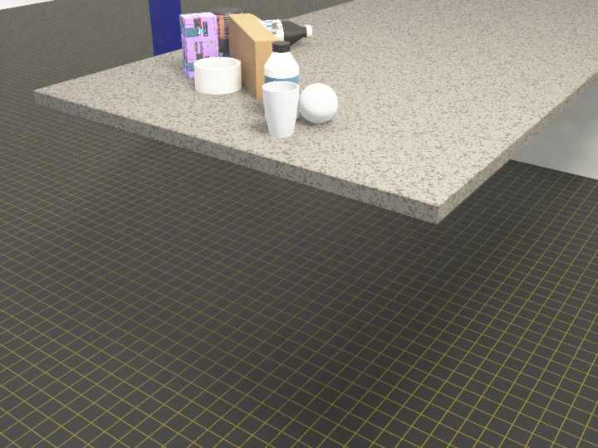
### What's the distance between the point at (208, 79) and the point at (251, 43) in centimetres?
11.0

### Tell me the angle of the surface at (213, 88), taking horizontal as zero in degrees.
90

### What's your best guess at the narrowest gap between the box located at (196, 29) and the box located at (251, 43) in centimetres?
3.5

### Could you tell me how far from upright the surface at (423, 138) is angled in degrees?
90

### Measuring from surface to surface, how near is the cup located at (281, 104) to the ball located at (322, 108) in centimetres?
2.2

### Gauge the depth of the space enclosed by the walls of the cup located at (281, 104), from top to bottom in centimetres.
7.6

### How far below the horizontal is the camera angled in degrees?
28

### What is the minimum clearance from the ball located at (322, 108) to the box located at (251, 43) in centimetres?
11.4

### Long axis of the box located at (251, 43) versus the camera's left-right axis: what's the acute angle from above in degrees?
74

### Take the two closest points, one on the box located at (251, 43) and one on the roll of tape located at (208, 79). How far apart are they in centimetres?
0.7

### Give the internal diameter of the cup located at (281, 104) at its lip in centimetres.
5.4

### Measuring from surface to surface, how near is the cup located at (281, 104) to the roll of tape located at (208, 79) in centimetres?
21.5

